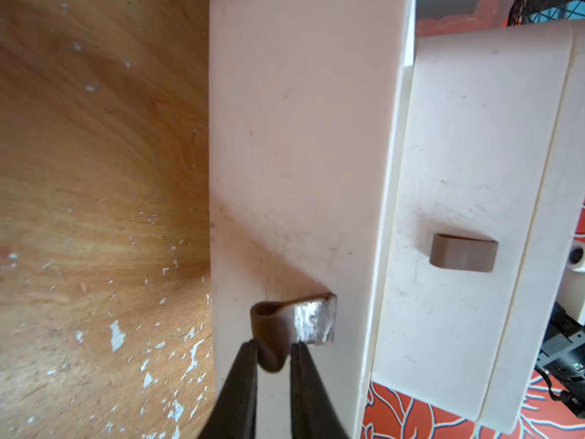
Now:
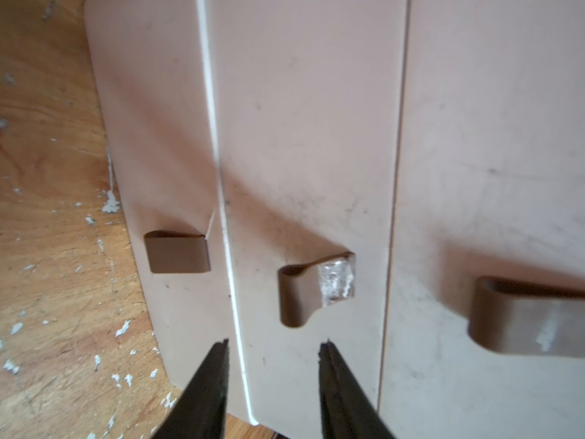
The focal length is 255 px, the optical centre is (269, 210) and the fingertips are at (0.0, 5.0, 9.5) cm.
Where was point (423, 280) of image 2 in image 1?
[409, 236]
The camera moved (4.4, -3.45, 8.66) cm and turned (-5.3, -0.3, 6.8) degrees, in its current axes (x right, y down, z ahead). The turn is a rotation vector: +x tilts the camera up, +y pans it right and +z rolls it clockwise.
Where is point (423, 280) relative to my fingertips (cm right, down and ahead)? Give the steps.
Same point in image 1: (409, 236)
Lens distortion: small
Without the rotation = (409, 236) rotated by (5.3, 0.3, -6.8) degrees = (411, 196)
Disparity in y = 196 - 280 = -84 px
Pixels from centre = 196 - 210 = -14 px
Depth = (focal length * move down - pixels from centre * move ahead) / disparity = (255 * (-3.45) - (-14) * 8.66) / (-84) = (-879.75 - (-121.24)) / (-84) = -758.51 / (-84) = 9.0 cm
Right of the camera ≈ 5.5 cm
Down from the camera ≈ 2.3 cm
Offset = (right, down, depth) - fingertips = (5.5, 2.3, 9.0) - (0.0, 5.0, 9.5) = (5.5, -2.7, -0.5) cm
Between the fingers? no
